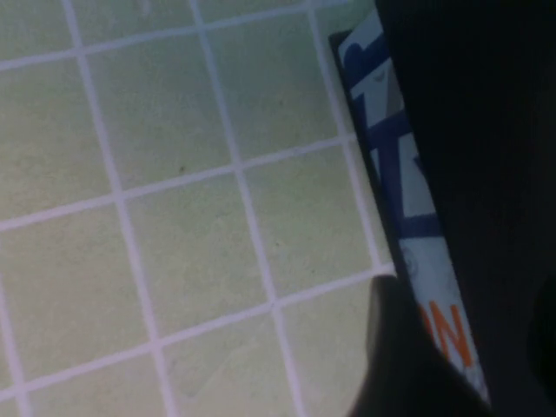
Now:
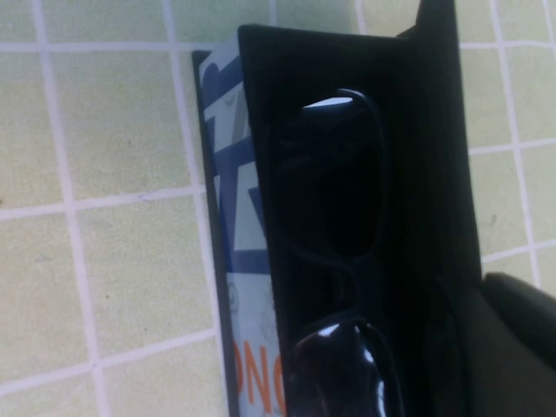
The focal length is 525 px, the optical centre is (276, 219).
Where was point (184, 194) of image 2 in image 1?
[333, 144]
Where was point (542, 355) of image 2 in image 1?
on the gripper
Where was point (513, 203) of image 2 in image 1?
out of view
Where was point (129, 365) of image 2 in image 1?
[302, 304]
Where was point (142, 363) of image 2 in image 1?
[314, 302]
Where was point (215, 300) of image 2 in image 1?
[373, 242]
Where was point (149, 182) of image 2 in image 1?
[302, 137]
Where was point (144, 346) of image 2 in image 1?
[313, 287]
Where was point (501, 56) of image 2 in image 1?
out of view
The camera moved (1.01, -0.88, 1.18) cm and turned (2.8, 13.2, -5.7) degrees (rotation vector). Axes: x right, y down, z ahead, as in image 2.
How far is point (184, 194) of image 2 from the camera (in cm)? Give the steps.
Match in image 1: (333, 144)
Lens distortion: small
With the camera's turn undone = (333, 144) rotated by (-2.8, -13.2, 5.7) degrees = (218, 170)
Parallax in x = 218 - 184 = 34 px
Pixels from centre = 218 - 276 = -58 px
Depth = (focal length · move right - pixels from centre · move ahead) / parallax = (525 · 1.01 - (-58) · 1.18) / 34 = (530.25 - (-68.44)) / 34 = 598.69 / 34 = 17.6 cm
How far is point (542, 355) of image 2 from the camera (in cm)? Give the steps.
Match in image 1: it moves with the camera, so can't triangulate
Depth ≈ 7.8 cm
